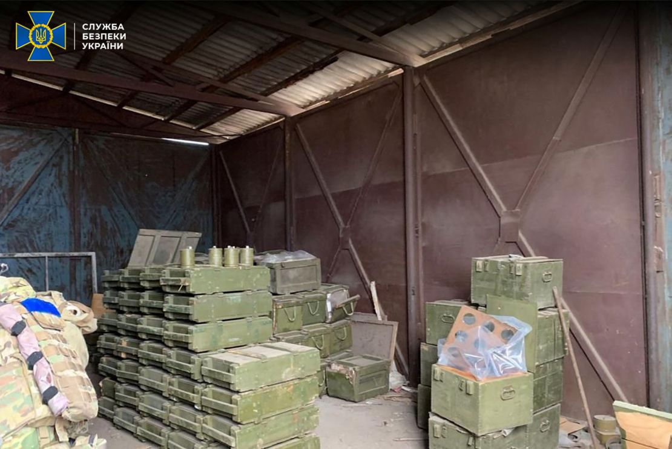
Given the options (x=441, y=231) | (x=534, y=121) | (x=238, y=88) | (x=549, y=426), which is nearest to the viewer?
(x=549, y=426)

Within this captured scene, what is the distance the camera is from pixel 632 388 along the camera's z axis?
15.2ft

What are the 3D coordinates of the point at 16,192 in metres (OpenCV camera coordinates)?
(-6.50, -0.64, 9.54)

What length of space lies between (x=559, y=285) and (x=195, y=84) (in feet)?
23.9

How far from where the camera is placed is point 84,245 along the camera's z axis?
10305 millimetres

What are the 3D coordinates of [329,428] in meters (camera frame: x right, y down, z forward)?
(-0.07, 2.29, 5.29)

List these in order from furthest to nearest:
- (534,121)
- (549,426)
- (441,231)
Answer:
1. (441,231)
2. (534,121)
3. (549,426)

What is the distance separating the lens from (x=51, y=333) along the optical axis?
341 centimetres

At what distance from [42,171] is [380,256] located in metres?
7.42

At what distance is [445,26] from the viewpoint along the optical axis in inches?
240

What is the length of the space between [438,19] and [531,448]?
4.94 m

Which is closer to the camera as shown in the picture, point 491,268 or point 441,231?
point 491,268

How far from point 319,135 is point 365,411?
16.2 feet

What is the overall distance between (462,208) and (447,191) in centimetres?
35

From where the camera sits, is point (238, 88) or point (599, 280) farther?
point (238, 88)

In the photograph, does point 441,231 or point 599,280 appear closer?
point 599,280

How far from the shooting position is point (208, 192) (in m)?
12.1

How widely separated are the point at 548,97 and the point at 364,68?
3.19 meters

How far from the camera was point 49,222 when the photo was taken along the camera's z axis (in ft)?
32.5

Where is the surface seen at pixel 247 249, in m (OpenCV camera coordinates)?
(-1.00, 0.28, 5.27)

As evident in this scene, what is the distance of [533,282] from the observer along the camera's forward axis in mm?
4297

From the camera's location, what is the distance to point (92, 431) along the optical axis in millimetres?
5348

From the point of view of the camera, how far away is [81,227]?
1027 centimetres
